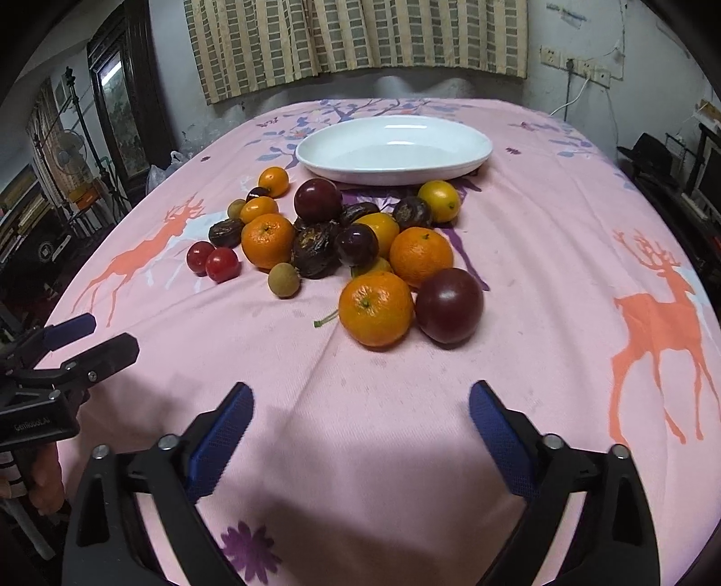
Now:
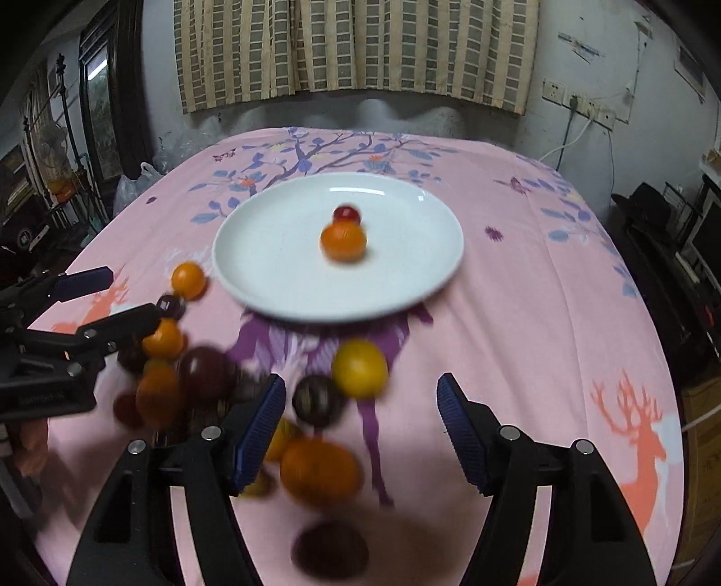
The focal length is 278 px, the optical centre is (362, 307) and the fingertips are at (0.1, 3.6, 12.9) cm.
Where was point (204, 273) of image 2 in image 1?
[287, 176]
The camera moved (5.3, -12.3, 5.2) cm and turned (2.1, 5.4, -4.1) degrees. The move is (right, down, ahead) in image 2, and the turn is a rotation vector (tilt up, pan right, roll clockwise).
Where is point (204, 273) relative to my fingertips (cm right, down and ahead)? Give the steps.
Match in image 1: (287, 176)
Lens distortion: too large to triangulate
Depth ≈ 25.2 cm
Right of the camera ≈ -16.3 cm
Down from the camera ≈ -3.4 cm
Offset = (right, down, depth) - fingertips = (-16.3, -3.4, 25.2) - (0.1, 3.6, 12.9) = (-16.4, -7.0, 12.3) cm
Between the fingers? no
